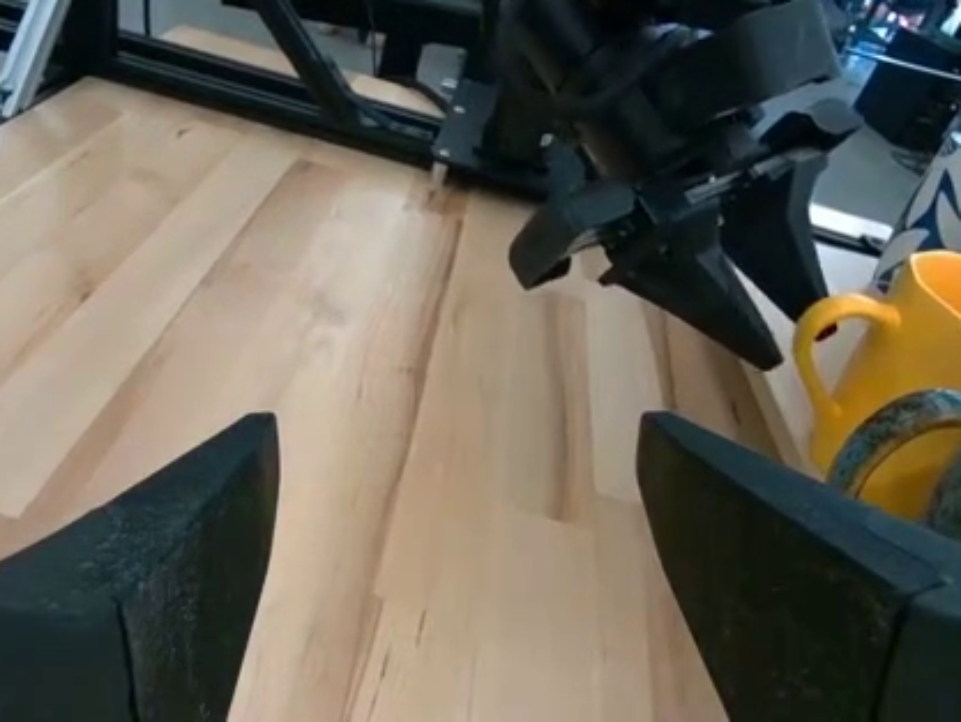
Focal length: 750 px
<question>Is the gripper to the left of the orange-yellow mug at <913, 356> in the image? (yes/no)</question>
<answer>Yes</answer>
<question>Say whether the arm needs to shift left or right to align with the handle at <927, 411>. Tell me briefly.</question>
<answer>Looks like right.</answer>
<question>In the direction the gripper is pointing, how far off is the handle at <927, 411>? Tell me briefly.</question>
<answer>About 10.0 centimetres along the axis.</answer>
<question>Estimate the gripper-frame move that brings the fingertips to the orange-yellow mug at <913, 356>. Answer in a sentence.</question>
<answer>The gripper should go 19.7 centimetres to the right, 6.6 centimetres down and 17.9 centimetres forward.</answer>
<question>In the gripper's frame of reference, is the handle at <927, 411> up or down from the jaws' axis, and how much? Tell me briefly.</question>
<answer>The gripper should go 4.9 centimetres down.</answer>
